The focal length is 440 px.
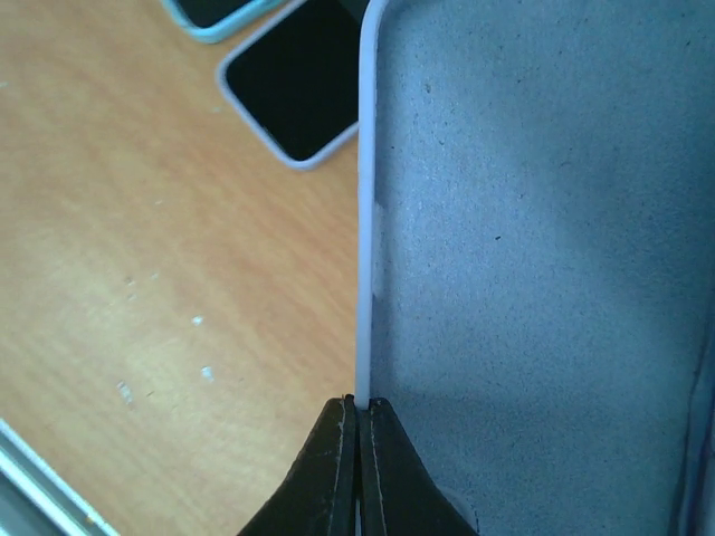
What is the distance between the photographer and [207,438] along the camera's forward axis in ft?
0.800

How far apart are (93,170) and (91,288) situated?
0.065 meters

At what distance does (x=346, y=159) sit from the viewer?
0.252m

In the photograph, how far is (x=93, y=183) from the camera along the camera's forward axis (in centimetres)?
24.0

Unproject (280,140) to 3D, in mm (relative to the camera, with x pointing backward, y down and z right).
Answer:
(-237, -67, -40)

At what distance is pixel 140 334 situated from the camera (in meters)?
0.241

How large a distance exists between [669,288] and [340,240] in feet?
0.580

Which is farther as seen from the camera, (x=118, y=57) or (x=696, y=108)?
(x=118, y=57)

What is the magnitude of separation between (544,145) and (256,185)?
187mm

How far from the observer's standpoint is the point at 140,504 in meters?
0.241

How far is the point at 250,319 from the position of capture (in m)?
0.246

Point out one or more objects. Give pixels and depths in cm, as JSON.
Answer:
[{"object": "pale lavender phone case", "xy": [536, 223], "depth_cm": 8.9}]

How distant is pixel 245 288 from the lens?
9.70 inches

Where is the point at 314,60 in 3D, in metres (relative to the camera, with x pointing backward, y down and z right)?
(-0.240, -0.112, -0.022)

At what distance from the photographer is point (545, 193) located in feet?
0.288

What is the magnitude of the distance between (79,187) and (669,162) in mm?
264
